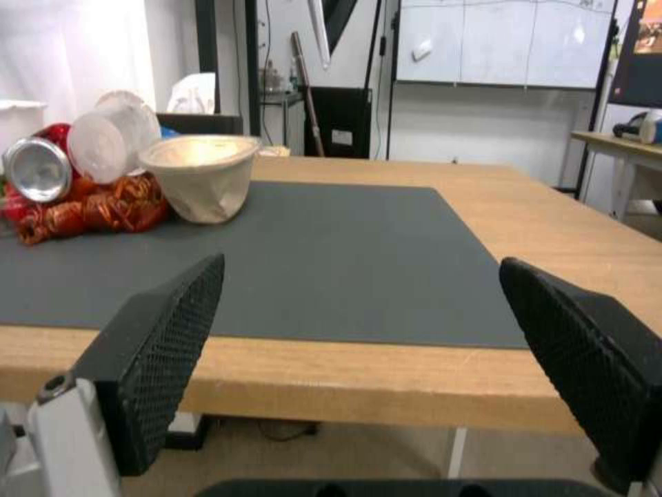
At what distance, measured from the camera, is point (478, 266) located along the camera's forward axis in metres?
0.36

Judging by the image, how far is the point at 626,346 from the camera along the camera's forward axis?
74 mm

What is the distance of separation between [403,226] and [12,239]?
471mm

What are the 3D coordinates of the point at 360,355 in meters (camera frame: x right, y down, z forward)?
(0.019, 0.055, 0.239)

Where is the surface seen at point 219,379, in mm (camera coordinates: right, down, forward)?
(-74, 62, 216)

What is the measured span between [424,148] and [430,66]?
0.62 meters

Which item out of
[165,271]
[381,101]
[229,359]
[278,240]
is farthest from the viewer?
[381,101]

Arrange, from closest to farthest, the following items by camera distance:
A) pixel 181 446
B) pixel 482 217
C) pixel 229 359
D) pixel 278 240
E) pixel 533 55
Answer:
1. pixel 229 359
2. pixel 278 240
3. pixel 482 217
4. pixel 181 446
5. pixel 533 55

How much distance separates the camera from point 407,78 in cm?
244.8

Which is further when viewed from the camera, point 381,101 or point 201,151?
point 381,101

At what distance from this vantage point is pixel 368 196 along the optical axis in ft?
1.90

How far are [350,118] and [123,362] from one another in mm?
2834

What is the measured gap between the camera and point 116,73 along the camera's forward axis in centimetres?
75.2

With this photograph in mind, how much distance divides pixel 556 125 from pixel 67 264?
3415 millimetres

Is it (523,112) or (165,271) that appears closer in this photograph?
(165,271)

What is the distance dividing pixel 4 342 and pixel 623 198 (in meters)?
1.57

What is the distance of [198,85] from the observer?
749mm

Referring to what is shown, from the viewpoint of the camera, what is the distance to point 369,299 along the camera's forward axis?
0.30m

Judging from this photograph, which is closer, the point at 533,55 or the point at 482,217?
the point at 482,217

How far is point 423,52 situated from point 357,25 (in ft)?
1.84

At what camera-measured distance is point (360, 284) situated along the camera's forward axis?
0.32 metres

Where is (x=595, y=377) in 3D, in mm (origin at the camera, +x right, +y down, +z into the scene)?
(63, 23, 80)

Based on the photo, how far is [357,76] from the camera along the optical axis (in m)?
2.71
